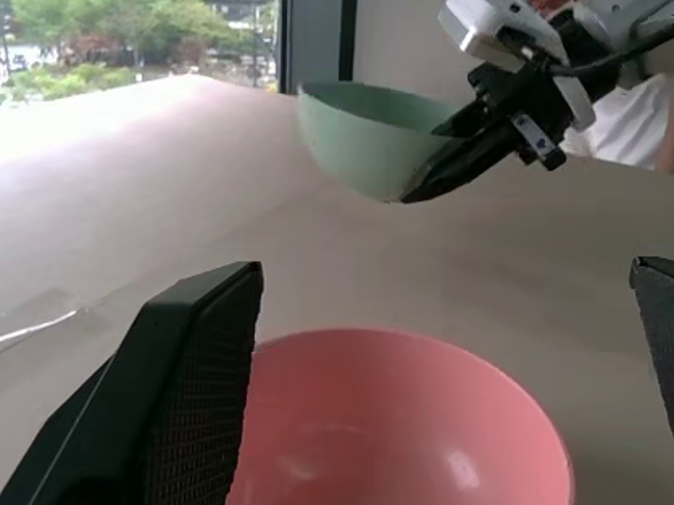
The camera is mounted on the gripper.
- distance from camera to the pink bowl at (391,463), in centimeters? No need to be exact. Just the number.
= 27
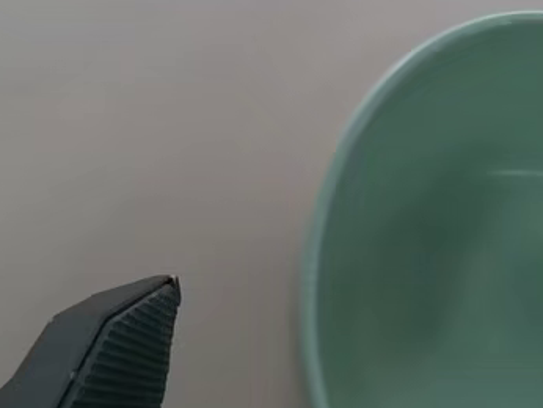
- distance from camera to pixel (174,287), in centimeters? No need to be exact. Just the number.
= 10
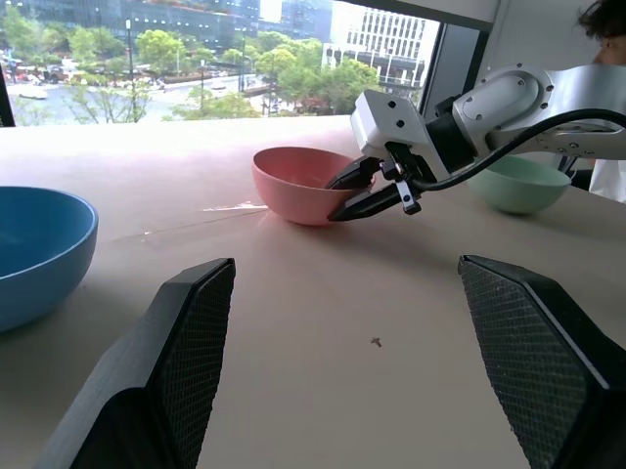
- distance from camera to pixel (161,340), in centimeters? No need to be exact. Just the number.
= 7
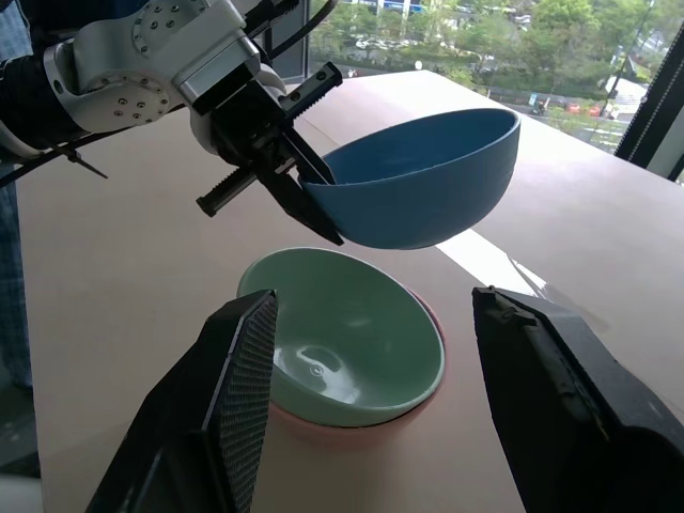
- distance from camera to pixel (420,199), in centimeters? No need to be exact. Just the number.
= 21
